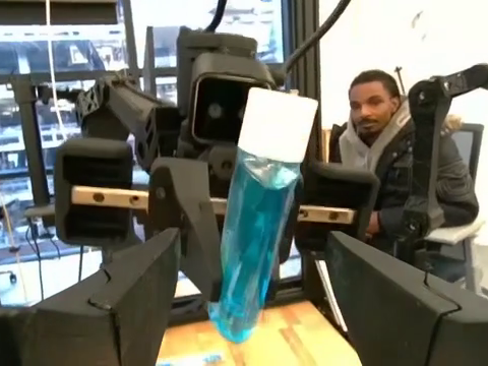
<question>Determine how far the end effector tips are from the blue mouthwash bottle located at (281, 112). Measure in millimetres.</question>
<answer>43 mm</answer>
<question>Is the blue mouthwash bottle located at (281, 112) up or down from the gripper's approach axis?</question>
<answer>up</answer>
